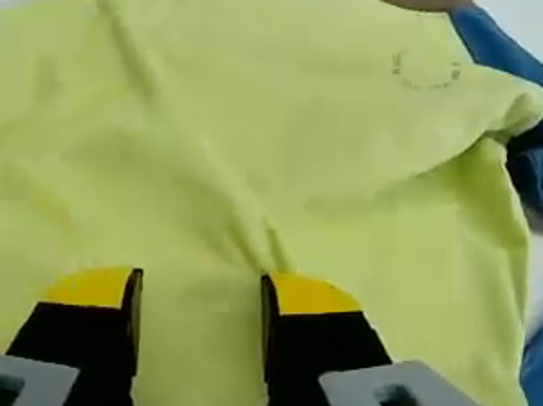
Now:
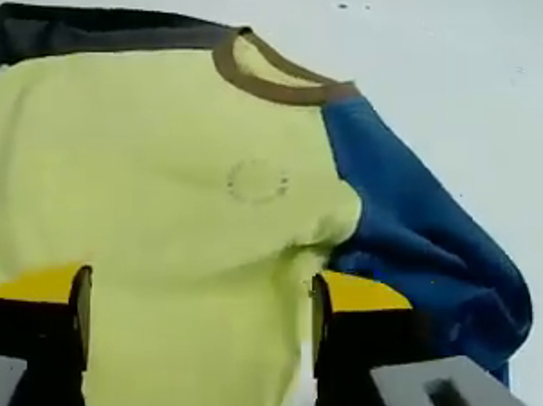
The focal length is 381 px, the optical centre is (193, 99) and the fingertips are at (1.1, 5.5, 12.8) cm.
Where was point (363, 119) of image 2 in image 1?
[491, 26]
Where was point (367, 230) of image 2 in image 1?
out of view
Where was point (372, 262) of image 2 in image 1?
out of view
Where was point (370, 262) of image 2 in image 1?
out of view
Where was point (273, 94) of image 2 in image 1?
out of view
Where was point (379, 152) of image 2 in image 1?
[518, 58]
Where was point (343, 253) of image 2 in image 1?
[521, 148]
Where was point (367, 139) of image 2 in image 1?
[504, 45]
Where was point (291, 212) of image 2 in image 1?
[471, 101]
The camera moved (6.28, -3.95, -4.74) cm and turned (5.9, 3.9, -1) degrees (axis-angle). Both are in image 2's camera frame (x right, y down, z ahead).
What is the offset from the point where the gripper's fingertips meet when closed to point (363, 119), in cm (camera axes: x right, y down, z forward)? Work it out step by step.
Match in image 1: (491, 26)
Lens distortion: too large to triangulate
Depth ≈ 26.2 cm
Right of the camera ≈ 12.5 cm
Down from the camera ≈ 1.5 cm
From the fingertips = (right, down, depth) - fingertips = (12.5, 1.5, 26.2) - (1.1, 5.5, 12.8) = (11.4, -4.0, 13.4) cm
Between the fingers? no
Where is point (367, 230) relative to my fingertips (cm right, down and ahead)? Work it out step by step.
Match in image 1: out of view, so can't triangulate
Depth ≈ 16.9 cm
Right of the camera ≈ 8.7 cm
Down from the camera ≈ 6.5 cm
From the fingertips = (right, down, depth) - fingertips = (8.7, 6.5, 16.9) - (1.1, 5.5, 12.8) = (7.6, 1.0, 4.1) cm
Between the fingers? no
